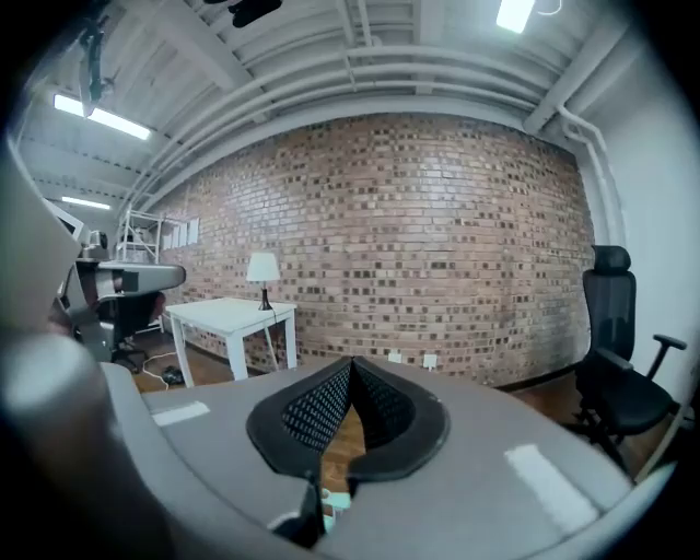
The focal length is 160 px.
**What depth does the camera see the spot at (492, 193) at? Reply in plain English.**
The spot at (492, 193) sits about 94.3 cm away.

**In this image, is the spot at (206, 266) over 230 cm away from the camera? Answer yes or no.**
No

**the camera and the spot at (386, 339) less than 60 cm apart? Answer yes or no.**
No

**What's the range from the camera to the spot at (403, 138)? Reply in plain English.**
Its depth is about 105.9 cm.

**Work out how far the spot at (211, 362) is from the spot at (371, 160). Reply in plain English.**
It's about 252.1 cm.

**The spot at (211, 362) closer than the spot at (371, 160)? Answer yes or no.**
No

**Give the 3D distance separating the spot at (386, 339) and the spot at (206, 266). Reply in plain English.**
Roughly 192.5 cm in a straight line.

